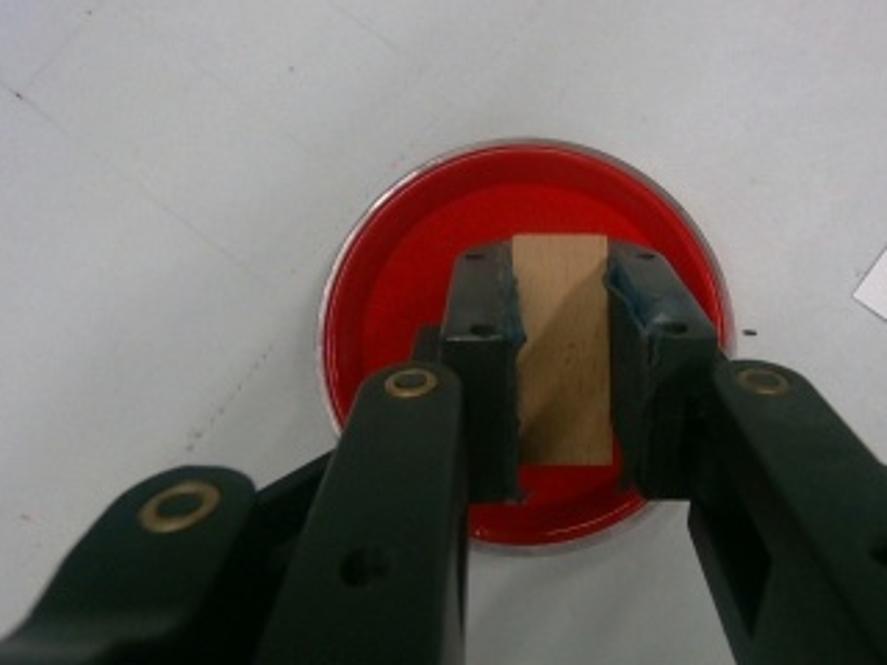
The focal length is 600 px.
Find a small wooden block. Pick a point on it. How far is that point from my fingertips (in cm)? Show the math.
Where the fingertips would meet: at (550, 306), depth ≈ 10.8 cm
Small wooden block: at (558, 261), depth ≈ 10.0 cm
Forward = object depth - fingertip depth = 10.0 - 10.8 = -0.8 cm
Right of the fingertips ≈ 0.1 cm
Down from the fingertips ≈ -0.7 cm
Total distance = sqrt(forward^2 + right^2 + down^2) = sqrt((-0.8)^2 + 0.1^2 + (-0.7)^2) = 1.1 cm
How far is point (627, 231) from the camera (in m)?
0.117
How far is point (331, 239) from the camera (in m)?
0.130
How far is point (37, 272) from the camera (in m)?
0.130
